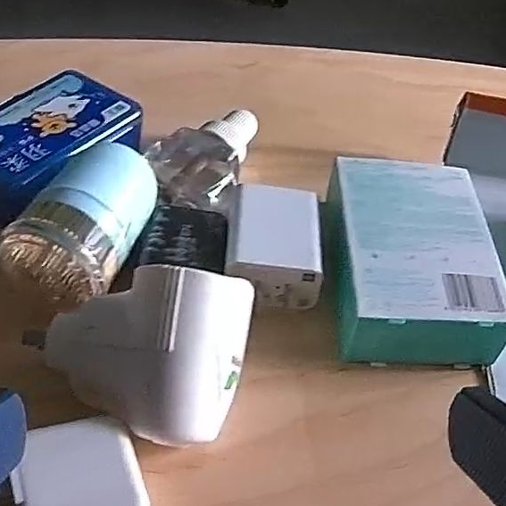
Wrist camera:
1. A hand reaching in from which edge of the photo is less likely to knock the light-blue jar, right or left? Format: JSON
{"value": "right"}
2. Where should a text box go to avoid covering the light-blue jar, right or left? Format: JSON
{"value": "right"}
